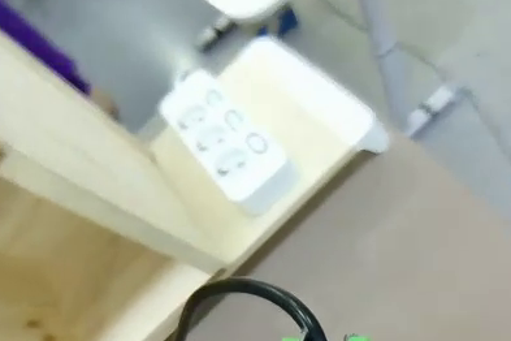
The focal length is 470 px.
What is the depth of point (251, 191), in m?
0.429
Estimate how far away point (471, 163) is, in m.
1.424
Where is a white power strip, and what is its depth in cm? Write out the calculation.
Pixel: (248, 164)
Edge pixels: (203, 166), (249, 120)
Apparent size = √((249 - 203)² + (166 - 120)²) = 65 px
Actual size ≈ 6.5 cm
Depth = focal length × actual size / apparent size = 470 × 6.5 / 65 = 47.0 cm
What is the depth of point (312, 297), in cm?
47.8
